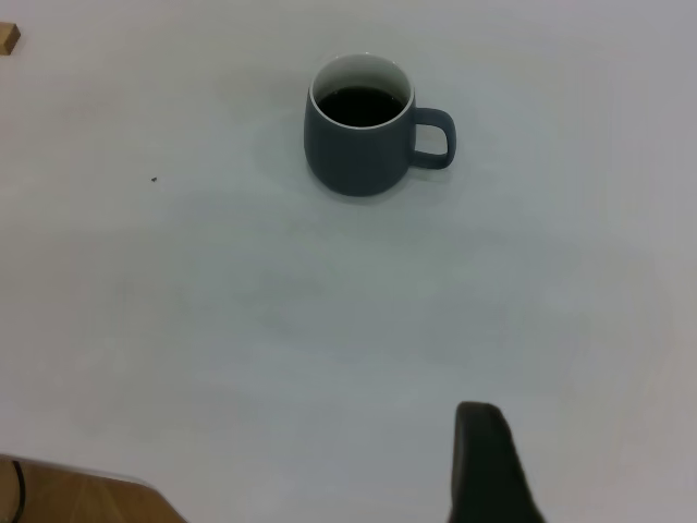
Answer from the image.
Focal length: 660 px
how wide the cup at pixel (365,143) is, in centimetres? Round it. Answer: I'd say 10 cm.
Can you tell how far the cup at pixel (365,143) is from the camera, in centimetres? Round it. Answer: It's roughly 51 cm from the lens.
